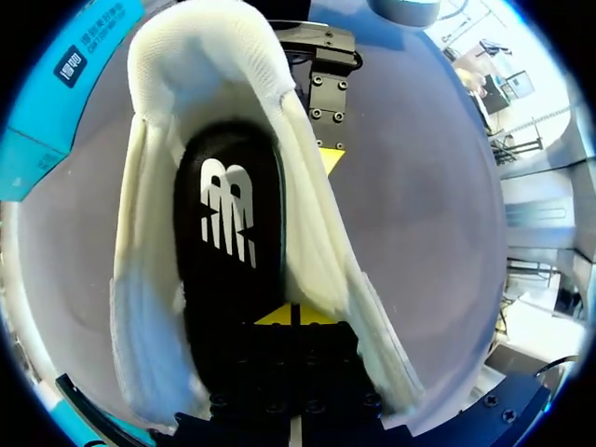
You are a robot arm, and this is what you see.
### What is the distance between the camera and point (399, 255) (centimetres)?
Roughly 15.5 cm.

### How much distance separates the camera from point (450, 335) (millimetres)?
About 171 mm from the camera.

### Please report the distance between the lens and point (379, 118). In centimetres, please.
Looks like 15.6 cm.

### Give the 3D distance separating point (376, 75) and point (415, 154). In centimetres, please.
Straight line: 10.2 cm.

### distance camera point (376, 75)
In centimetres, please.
About 15.9 cm from the camera.

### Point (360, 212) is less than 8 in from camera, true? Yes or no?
Yes.

